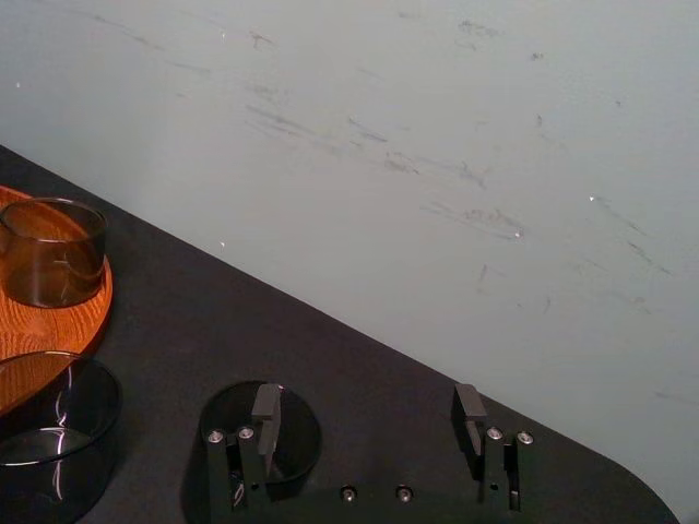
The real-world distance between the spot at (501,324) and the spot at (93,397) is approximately 328 mm.
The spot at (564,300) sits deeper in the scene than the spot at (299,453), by 134 mm.
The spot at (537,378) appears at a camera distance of 408 mm.
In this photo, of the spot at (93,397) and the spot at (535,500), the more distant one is the spot at (93,397).
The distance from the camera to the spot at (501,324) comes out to 401 mm.
